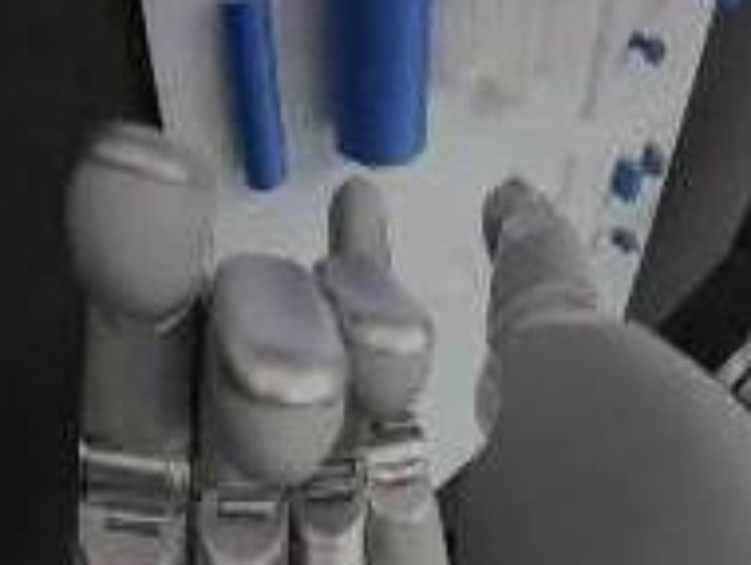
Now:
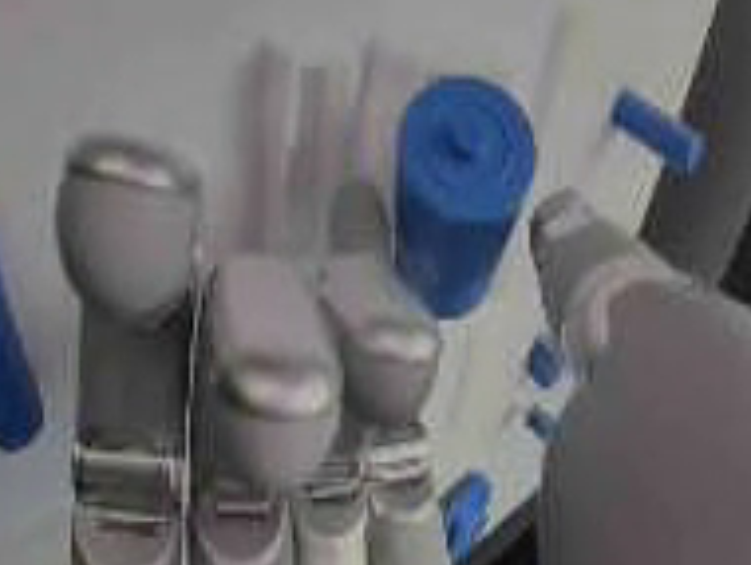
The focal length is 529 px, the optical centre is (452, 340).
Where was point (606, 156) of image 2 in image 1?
[668, 0]
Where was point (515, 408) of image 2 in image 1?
[602, 230]
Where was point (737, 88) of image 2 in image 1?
out of view
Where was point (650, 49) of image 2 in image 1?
out of view
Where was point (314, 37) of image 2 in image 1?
out of view
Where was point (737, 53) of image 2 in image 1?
out of view
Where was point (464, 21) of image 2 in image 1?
out of view
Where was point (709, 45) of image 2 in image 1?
out of view
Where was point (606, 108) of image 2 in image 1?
out of view
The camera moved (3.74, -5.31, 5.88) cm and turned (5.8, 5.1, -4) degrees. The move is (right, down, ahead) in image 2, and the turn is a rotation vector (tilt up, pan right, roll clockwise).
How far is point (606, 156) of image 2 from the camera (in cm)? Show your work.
Same point in image 1: (668, 0)
Lens distortion: too large to triangulate
Depth by eye: about 25.7 cm
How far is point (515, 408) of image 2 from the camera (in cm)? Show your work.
Same point in image 1: (602, 230)
Lens distortion: too large to triangulate
Depth by eye: about 33.5 cm
